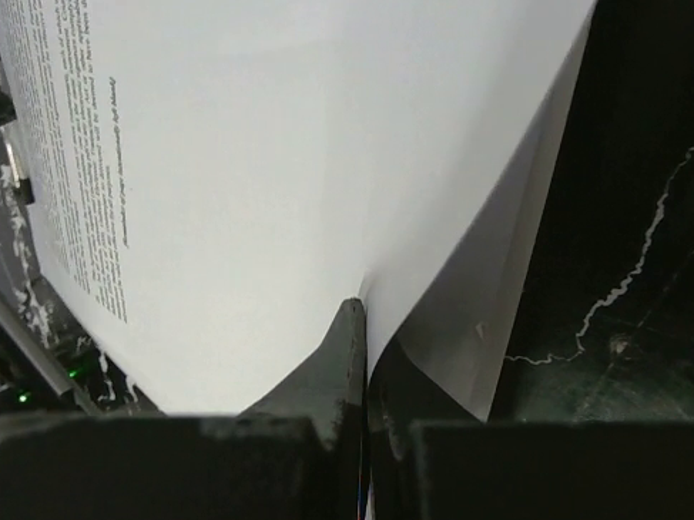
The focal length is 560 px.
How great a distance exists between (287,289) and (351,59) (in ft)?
0.268

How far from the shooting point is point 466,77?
0.426 ft

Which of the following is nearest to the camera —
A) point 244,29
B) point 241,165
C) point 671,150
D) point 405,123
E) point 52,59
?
point 671,150

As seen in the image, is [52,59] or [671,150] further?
[52,59]

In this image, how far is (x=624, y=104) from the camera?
106mm

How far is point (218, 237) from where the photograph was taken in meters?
0.215

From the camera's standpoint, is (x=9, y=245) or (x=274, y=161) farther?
(x=9, y=245)

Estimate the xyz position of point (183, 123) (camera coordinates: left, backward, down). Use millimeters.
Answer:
(61, -209, -51)

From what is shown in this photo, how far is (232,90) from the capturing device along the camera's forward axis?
0.185m

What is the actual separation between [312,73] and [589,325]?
10.1 centimetres

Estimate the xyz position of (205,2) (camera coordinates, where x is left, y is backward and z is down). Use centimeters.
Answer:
(4.5, -17.9, -8.3)

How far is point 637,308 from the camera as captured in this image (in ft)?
0.390

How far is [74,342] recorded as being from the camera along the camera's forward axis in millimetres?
394

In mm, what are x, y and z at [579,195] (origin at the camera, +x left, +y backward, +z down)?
(-51, -119, -14)

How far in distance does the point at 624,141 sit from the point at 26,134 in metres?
0.301

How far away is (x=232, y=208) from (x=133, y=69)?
2.81 inches

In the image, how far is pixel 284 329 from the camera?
200 millimetres

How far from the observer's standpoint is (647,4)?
3.85 inches

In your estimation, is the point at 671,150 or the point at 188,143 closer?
the point at 671,150

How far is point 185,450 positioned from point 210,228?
19.1cm

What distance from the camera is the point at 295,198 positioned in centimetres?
18.0

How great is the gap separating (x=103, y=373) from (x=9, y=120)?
171 mm

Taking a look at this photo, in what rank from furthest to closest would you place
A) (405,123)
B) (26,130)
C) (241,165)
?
(26,130), (241,165), (405,123)
